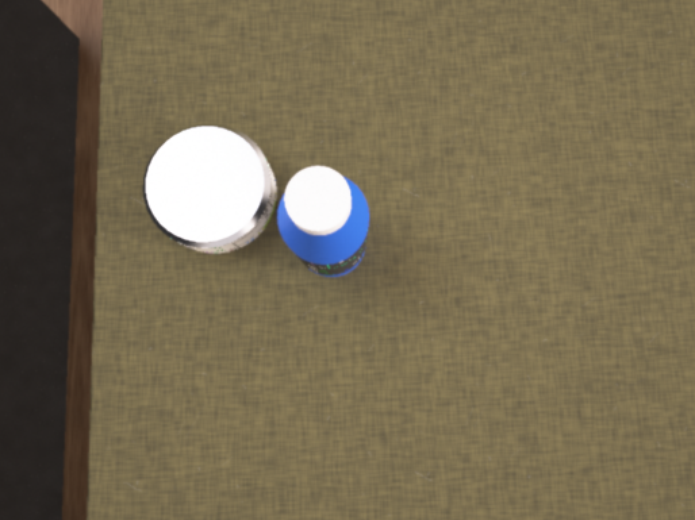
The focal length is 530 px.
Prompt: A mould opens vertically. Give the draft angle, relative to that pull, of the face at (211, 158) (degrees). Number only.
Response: 90

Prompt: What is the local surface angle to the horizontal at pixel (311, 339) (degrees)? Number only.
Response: 0

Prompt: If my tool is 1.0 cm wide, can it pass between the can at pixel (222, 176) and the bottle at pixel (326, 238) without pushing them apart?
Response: yes

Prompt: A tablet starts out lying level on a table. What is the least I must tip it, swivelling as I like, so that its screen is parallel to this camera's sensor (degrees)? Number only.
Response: 7

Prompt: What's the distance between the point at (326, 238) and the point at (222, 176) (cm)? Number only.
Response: 12.3

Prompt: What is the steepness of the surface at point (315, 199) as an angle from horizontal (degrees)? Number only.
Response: 0

